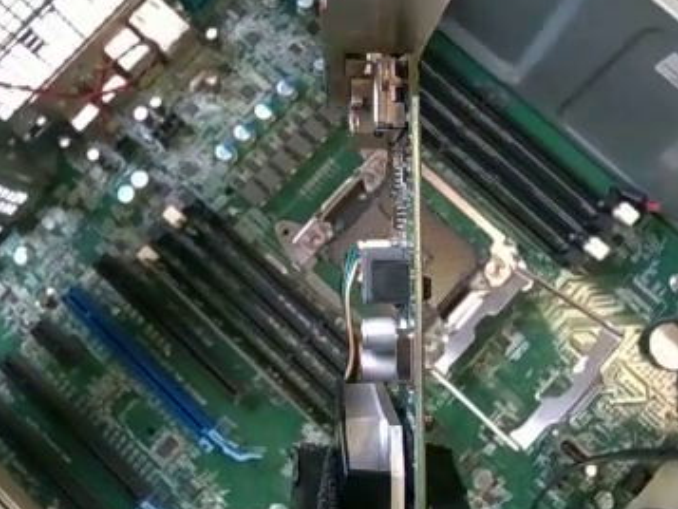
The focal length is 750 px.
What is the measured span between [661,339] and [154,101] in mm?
251

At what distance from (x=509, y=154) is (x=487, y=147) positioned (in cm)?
1.1

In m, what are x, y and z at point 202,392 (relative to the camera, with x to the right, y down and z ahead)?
(-0.061, 0.061, 0.339)

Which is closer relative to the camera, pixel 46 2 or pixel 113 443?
pixel 46 2

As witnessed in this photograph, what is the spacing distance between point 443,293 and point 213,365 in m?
0.107

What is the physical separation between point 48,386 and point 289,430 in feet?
0.360

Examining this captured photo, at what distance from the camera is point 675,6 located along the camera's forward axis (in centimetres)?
19.7

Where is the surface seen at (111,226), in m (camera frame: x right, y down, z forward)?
(-0.107, -0.013, 0.347)

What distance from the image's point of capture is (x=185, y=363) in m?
0.340

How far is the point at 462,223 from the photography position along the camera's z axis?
13.55 inches

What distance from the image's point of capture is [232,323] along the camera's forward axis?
1.113ft

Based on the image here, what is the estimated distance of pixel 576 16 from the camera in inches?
9.67

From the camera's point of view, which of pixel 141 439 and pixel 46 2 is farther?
pixel 141 439

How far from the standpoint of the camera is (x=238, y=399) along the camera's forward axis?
0.335m

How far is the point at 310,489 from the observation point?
0.398ft

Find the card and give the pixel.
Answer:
[386,88]

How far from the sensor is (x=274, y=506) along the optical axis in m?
0.335
